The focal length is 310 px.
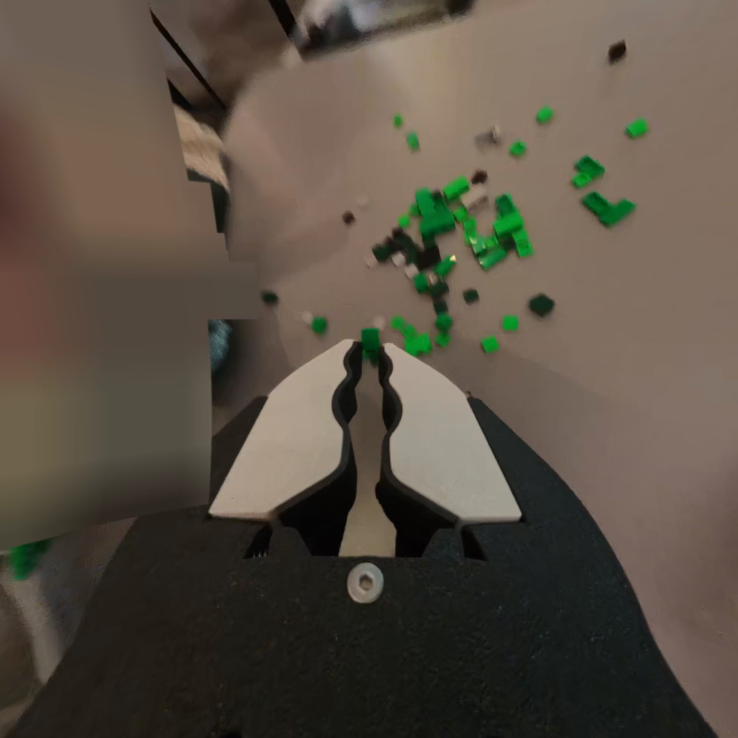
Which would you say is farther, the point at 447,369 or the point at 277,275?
the point at 277,275

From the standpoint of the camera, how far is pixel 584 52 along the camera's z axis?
0.705ft

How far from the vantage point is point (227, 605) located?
0.05m

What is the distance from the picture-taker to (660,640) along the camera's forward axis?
130mm

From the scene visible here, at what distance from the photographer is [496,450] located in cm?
7.8

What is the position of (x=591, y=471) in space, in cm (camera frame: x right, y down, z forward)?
(11.0, 5.1, 15.4)

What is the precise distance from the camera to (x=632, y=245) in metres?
0.17

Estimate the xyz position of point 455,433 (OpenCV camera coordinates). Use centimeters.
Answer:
(2.3, 1.7, 8.3)

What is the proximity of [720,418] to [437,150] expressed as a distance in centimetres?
24.3

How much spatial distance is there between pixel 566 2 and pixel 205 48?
3012mm

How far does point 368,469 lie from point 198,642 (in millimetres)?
158

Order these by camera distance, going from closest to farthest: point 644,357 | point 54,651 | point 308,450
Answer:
point 308,450 → point 644,357 → point 54,651

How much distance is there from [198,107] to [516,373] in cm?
264.6

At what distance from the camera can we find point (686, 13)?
19.4 centimetres

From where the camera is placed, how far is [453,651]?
0.139 feet

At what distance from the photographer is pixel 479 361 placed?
0.617 ft

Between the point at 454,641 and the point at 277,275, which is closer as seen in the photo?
the point at 454,641
